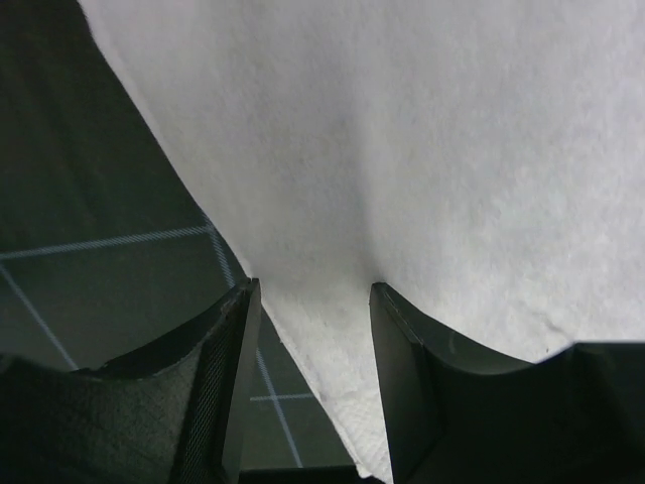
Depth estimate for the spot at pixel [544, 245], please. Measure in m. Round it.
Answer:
0.15 meters, roughly.
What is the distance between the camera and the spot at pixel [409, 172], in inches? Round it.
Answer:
Its depth is about 5 inches.
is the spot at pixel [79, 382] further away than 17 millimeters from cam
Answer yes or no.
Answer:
yes
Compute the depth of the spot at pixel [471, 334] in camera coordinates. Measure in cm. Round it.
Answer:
Roughly 17 centimeters from the viewpoint.
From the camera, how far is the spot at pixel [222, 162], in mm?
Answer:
Approximately 142 millimeters.
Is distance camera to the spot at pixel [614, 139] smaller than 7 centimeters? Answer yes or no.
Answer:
no
